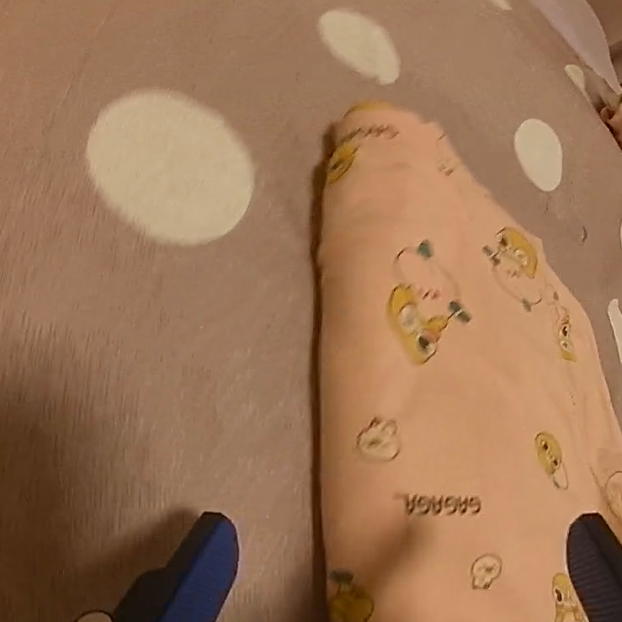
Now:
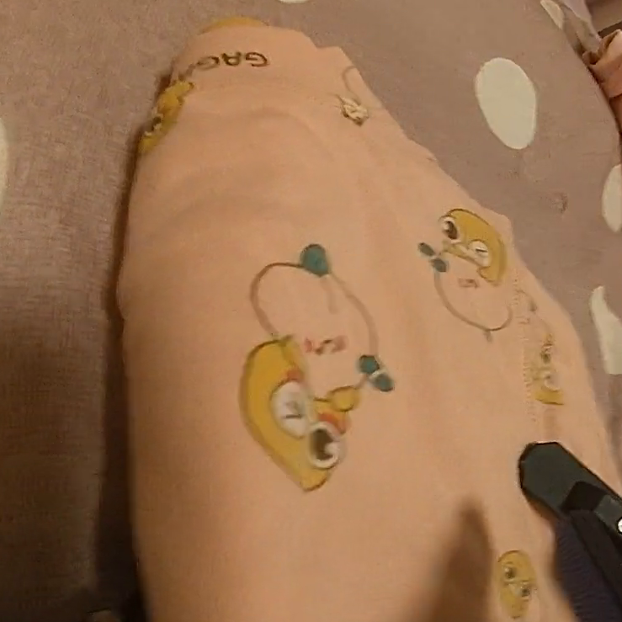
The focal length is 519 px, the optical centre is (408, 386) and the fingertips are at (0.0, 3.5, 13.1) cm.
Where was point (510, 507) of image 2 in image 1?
[544, 411]
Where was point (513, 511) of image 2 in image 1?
[546, 413]
